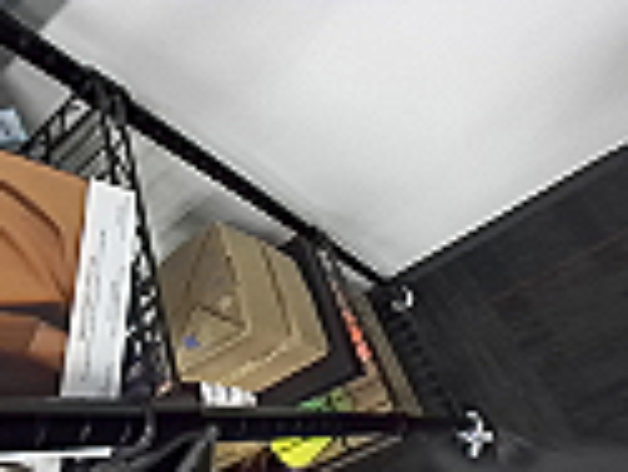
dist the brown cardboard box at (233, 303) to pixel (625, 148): 1024 mm
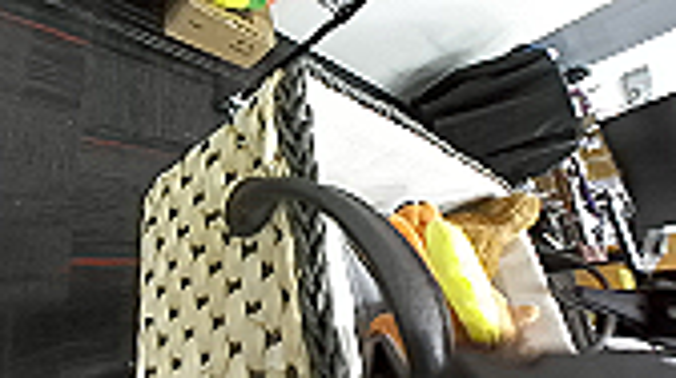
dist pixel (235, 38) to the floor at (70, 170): 563 mm
